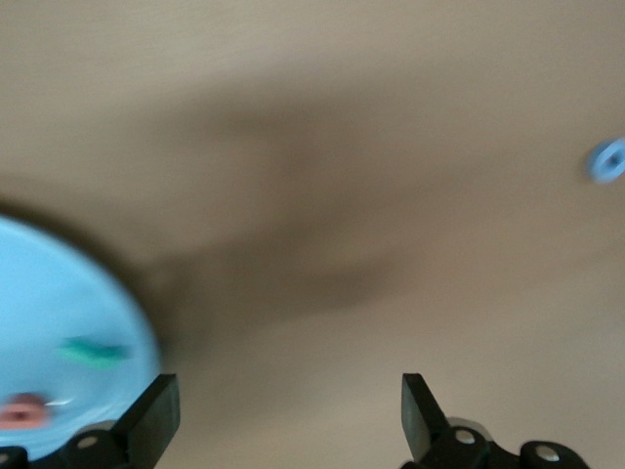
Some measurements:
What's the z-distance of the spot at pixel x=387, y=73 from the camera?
203 mm
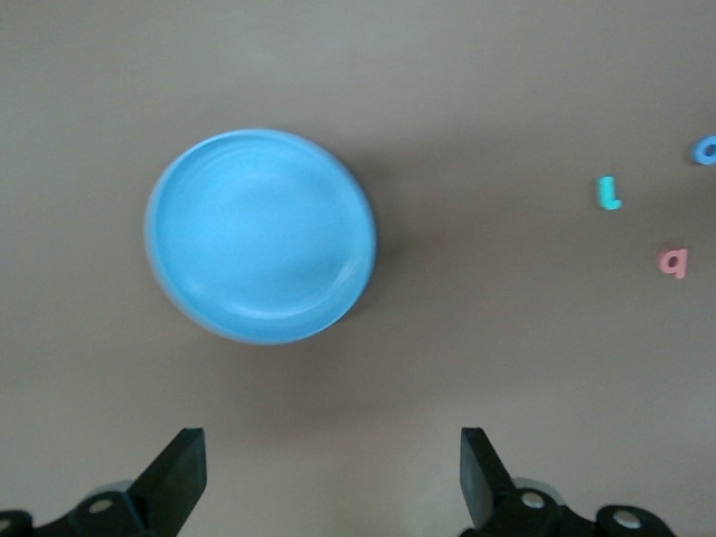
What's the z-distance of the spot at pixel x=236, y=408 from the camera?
475 mm
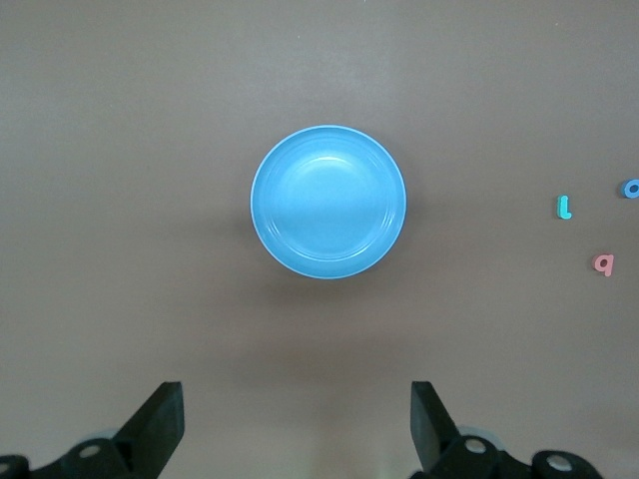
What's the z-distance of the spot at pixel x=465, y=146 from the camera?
496 mm
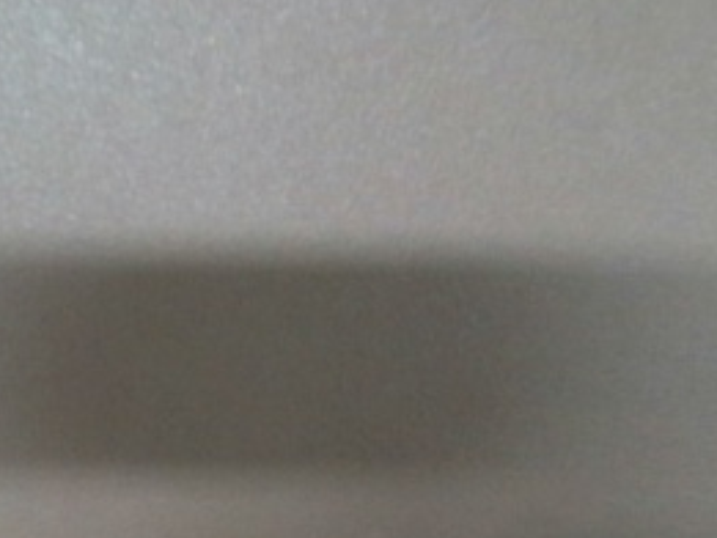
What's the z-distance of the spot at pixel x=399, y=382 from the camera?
150 mm
